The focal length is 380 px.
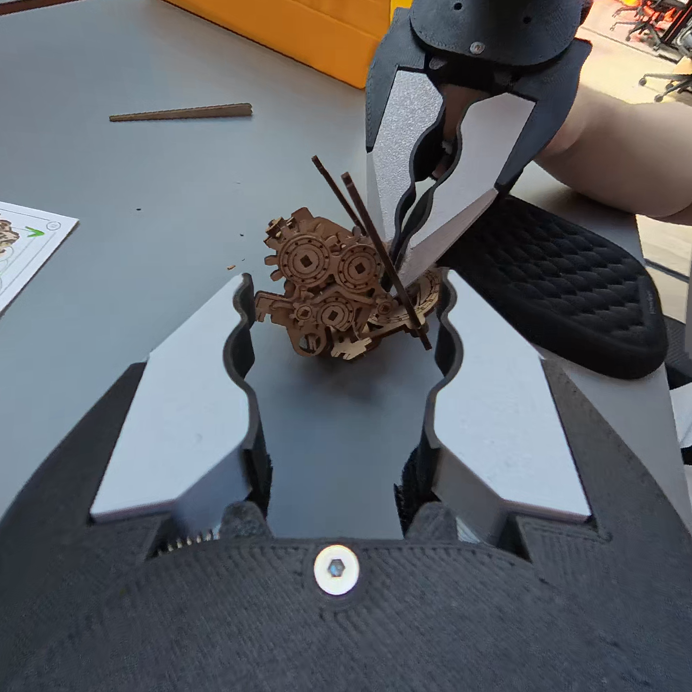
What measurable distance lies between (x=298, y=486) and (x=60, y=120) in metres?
0.285

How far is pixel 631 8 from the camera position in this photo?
4.256 meters

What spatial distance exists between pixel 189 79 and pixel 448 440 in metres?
0.376

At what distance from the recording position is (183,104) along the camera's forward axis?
0.929 ft

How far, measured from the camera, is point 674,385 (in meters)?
0.438

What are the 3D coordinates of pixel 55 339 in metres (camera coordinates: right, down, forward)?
(-0.129, -0.004, 0.170)

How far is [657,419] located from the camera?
0.224 m

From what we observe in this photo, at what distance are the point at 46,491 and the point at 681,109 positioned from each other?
1.449 ft

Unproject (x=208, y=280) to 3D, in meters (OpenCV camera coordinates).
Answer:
(-0.075, -0.037, 0.204)

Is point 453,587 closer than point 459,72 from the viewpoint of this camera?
Yes

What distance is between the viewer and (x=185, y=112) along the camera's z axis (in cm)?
27.1

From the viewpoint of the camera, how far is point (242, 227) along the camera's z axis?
0.754ft

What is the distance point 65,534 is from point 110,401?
0.028 metres

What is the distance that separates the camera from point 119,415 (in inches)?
3.13

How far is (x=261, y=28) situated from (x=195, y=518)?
465mm

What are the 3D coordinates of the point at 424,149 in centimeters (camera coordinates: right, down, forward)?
(3.8, -9.5, 17.1)

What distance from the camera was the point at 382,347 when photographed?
0.207m

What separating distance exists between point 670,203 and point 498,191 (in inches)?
10.90

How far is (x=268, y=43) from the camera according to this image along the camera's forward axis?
36.8 centimetres
